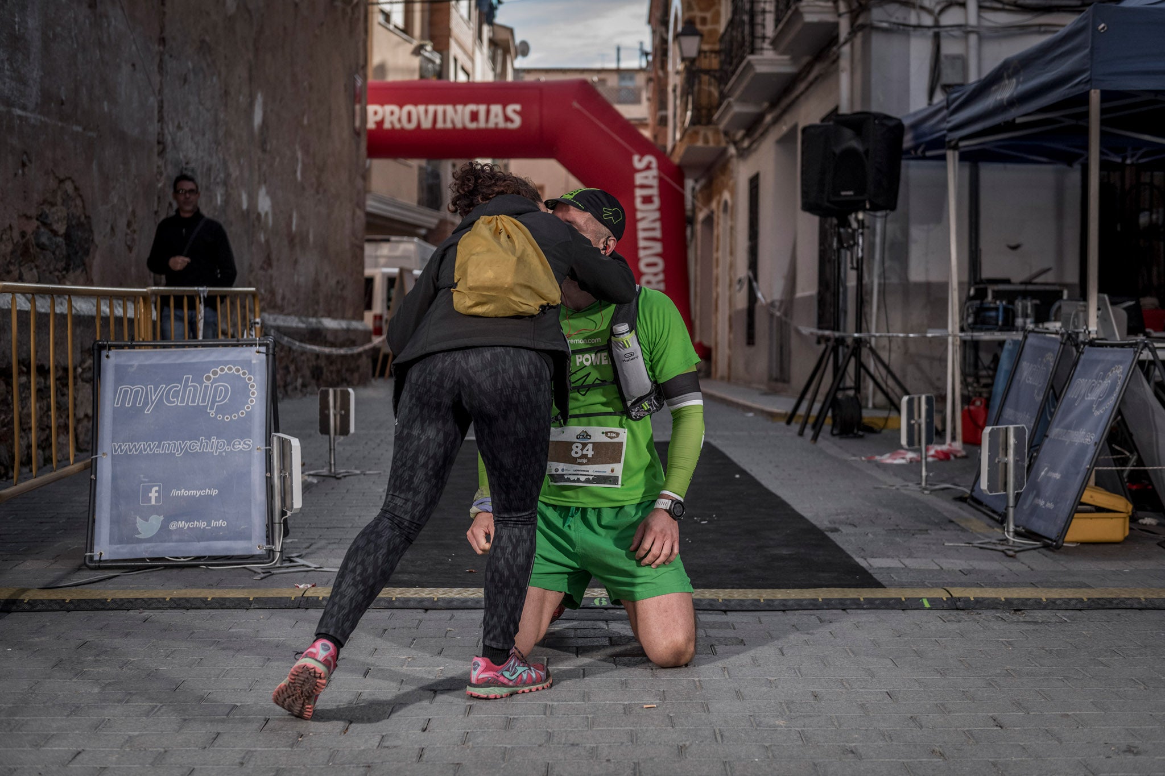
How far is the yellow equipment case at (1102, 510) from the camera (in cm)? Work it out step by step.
Endpoints: (1067, 530), (1129, 530)
True size ≈ 30.0 cm
Apparent size = 1129 - 1067 = 62 px
Focal length ≈ 1200 px
Distance from the camera = focal length · true size / apparent size = 1200 · 30.0 / 62 = 580.6 cm
